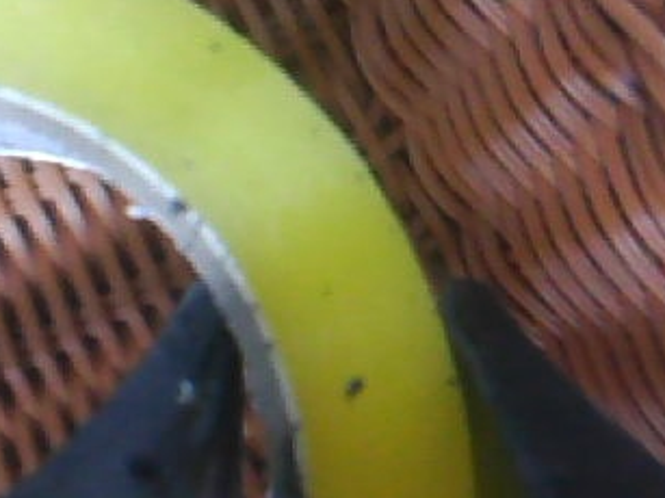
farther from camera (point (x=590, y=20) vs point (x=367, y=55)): Point (x=367, y=55)
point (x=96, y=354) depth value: 18 centimetres
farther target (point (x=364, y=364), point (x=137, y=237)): Point (x=137, y=237)
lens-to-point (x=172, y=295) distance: 18 centimetres
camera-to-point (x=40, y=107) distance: 10 centimetres
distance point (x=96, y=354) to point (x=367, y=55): 7 centimetres
